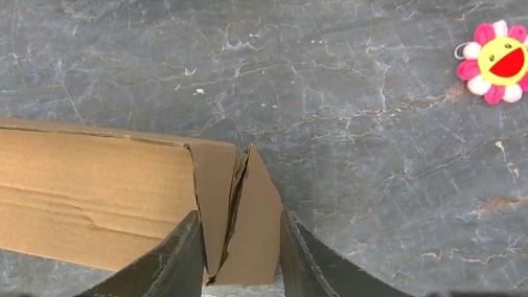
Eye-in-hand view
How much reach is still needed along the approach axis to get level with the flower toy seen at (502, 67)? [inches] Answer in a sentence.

Only counting the approach direction, the flower toy seen at (502, 67) is forward of the fingertip plane by 7.6in.

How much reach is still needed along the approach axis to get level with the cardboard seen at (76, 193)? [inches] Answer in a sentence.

Only counting the approach direction, the cardboard seen at (76, 193) is forward of the fingertip plane by 1.2in.

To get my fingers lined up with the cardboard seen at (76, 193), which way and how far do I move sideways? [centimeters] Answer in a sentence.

The side offset from the fingertips to the cardboard seen at (76, 193) works out to 7.7cm to the left.

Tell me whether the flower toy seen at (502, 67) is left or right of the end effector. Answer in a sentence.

In this image, the flower toy seen at (502, 67) sits on the gripper's right.

